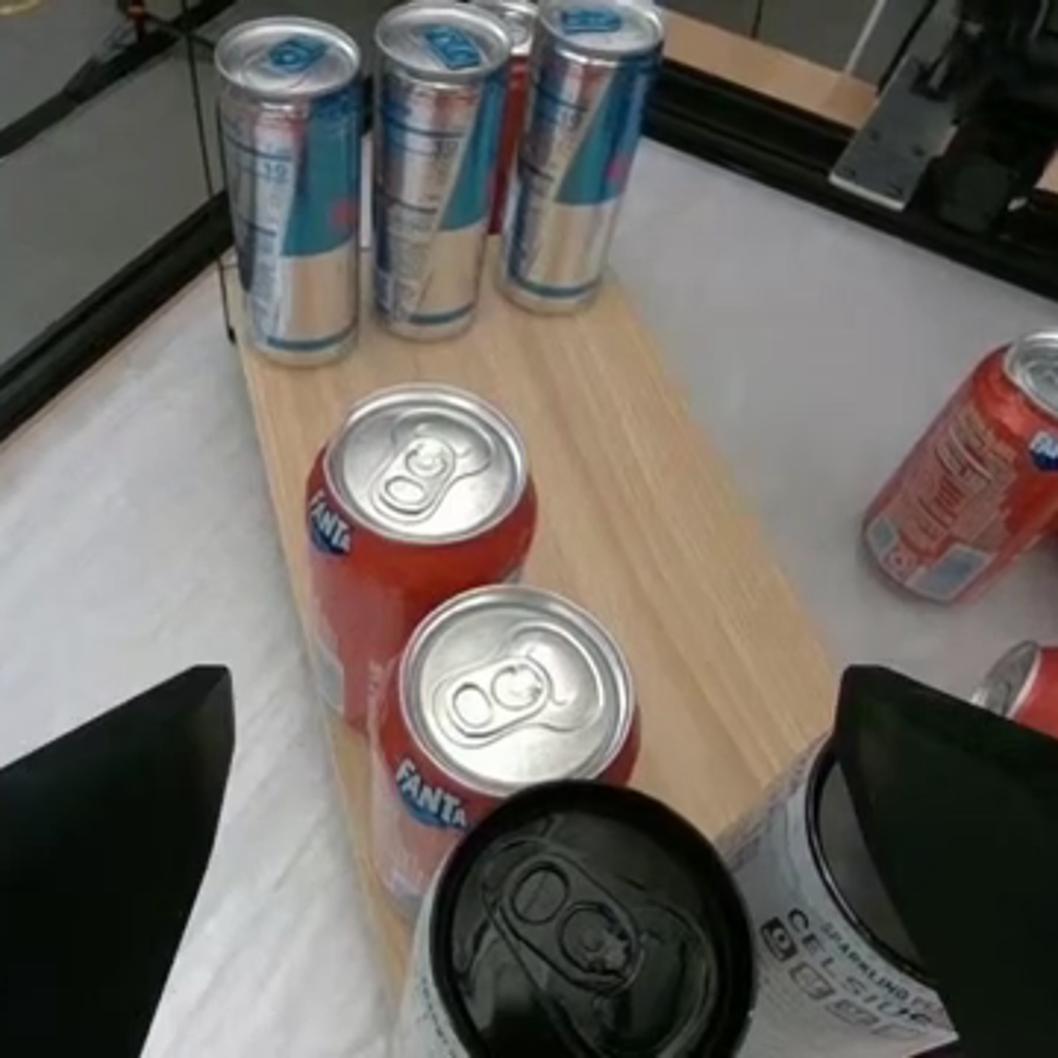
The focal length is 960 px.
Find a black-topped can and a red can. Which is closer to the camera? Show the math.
Black-topped can: at (586, 936), depth ≈ 15.6 cm
Red can: at (1030, 439), depth ≈ 35.7 cm
Depths: 15.6 < 35.7
Closer to the camera: black-topped can
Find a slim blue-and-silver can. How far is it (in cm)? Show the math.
Position in the image: (286, 57)
Edges: (227, 191), (357, 191)
Size in the image = 357 − 227 = 130 px
True size ≈ 5.0 cm
Depth = focal length × true size / size in the image = 960 × 5.0 / 130 = 36.9 cm
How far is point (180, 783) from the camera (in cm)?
8.9
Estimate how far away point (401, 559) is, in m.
0.240
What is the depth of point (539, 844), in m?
0.165
